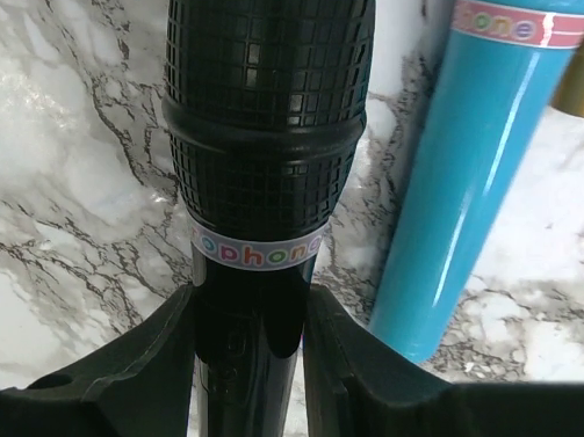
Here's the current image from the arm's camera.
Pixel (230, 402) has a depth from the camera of 13.5 cm.
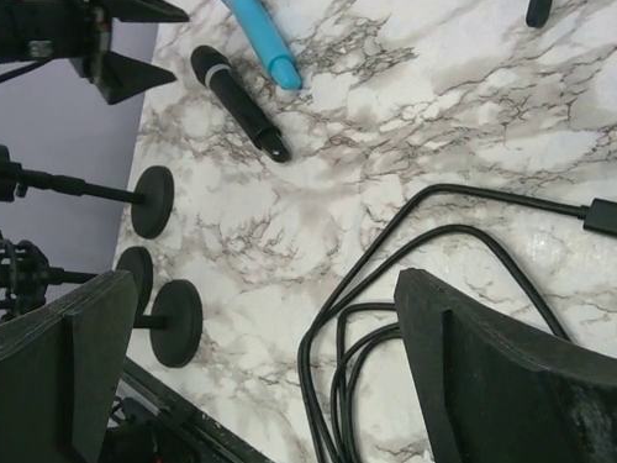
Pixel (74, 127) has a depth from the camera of 77.5 cm.
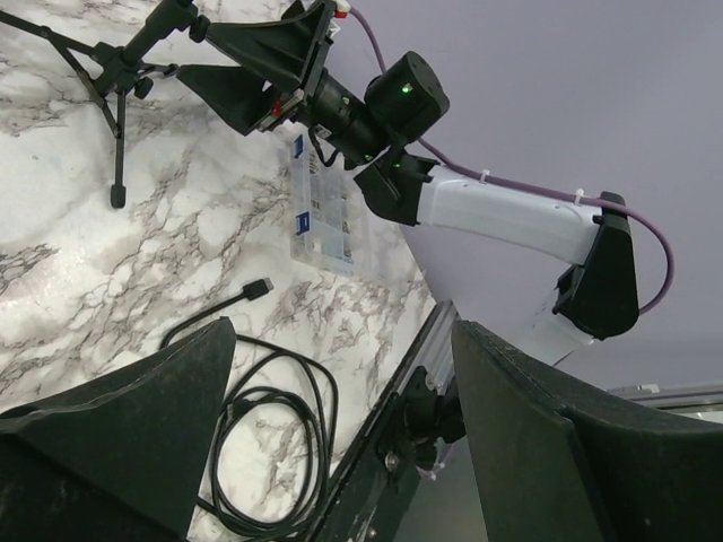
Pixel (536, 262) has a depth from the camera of 82.2 cm.
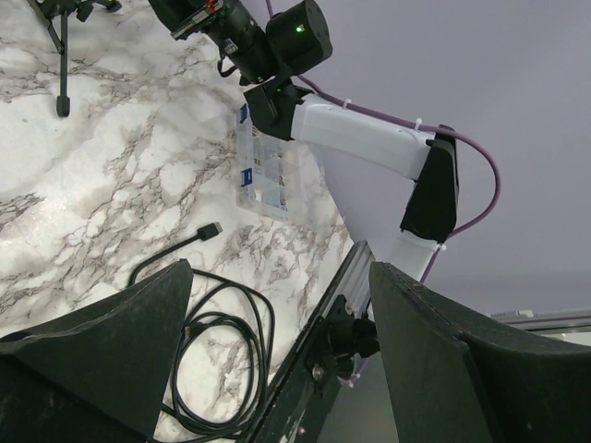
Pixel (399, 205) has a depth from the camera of 85.1 cm.
